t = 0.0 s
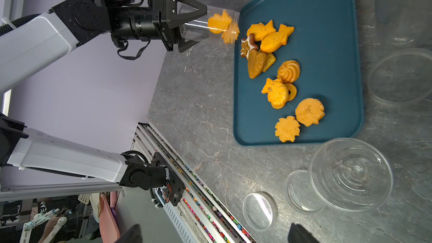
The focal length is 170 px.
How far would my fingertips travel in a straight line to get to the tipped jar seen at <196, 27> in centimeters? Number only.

34.6

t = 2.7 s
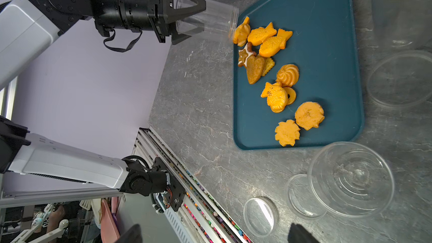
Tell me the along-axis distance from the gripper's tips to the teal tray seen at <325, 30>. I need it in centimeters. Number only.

26.7

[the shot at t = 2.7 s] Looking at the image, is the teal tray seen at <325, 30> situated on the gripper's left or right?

right

